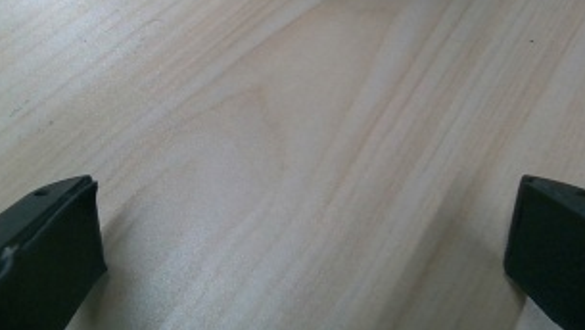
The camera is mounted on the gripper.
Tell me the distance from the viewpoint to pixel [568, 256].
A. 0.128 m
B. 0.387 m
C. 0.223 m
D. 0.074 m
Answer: D
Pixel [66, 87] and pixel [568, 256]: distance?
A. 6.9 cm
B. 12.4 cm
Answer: B
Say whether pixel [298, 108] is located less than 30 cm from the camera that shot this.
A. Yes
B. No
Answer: A
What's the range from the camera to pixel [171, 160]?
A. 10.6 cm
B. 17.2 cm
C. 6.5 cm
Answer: A
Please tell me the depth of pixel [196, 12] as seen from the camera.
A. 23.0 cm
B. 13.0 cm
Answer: B
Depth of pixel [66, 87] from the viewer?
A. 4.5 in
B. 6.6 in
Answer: A
